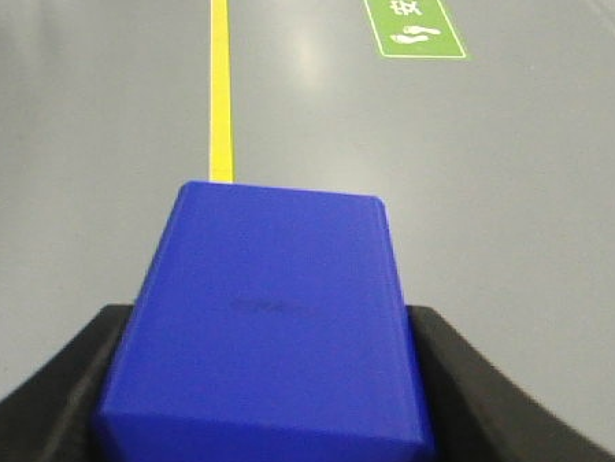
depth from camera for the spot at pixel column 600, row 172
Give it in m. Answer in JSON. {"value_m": 1.779}
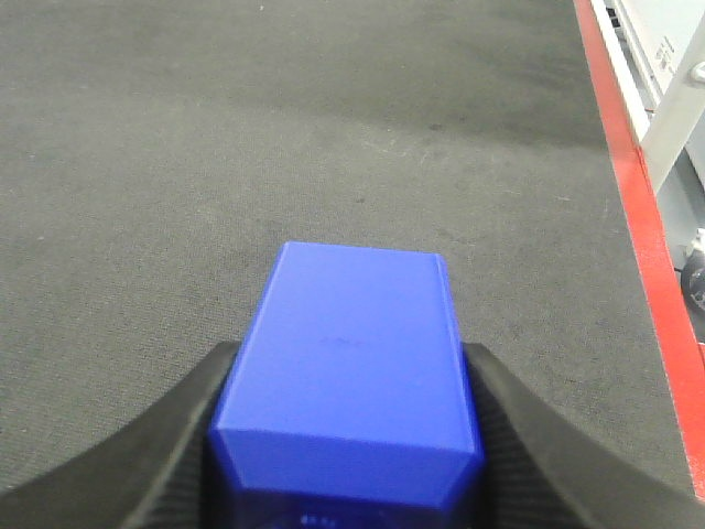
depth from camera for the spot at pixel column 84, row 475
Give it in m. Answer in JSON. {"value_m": 0.076}
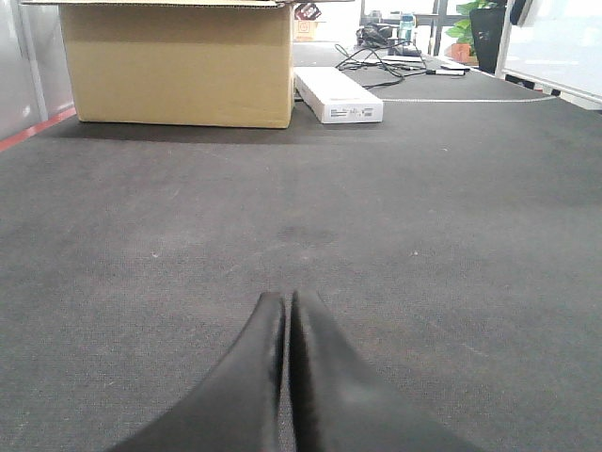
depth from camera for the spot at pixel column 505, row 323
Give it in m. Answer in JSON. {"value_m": 0.348}
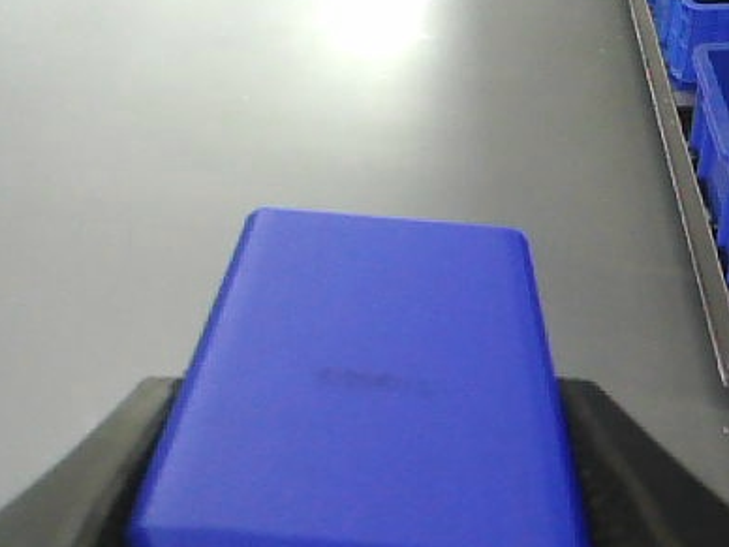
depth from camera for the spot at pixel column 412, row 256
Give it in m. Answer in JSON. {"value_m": 0.143}
